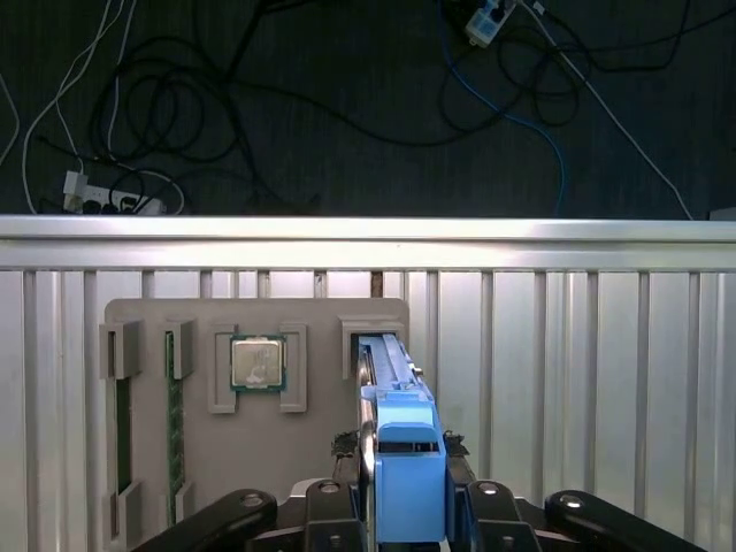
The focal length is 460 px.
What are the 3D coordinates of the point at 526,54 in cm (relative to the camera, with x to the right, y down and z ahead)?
(40.5, -58.0, 115.3)

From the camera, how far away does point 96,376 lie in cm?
31.2

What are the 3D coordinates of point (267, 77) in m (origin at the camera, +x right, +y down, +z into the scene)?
(-0.247, -0.503, 1.115)

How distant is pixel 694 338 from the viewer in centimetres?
33.8

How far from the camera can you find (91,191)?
108.5cm

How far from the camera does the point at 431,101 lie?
3.743 ft

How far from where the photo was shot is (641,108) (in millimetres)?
1175

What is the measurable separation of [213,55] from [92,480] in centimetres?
107.2

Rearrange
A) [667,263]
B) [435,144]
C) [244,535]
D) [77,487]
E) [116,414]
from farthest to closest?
[435,144], [667,263], [77,487], [116,414], [244,535]

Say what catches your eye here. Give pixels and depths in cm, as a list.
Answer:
- ribbed metal table (574, 344): 33.2 cm
- grey holder (316, 444): 31.4 cm
- disk (389, 358): 20.2 cm

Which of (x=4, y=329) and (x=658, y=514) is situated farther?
(x=658, y=514)

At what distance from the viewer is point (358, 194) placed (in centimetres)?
113.5

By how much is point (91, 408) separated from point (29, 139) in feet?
3.646

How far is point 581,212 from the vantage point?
1174 mm

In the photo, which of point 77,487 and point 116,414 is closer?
point 116,414

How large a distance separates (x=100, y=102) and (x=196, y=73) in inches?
9.70

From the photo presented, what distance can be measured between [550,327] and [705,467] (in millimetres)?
163

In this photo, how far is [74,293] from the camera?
31.0 cm
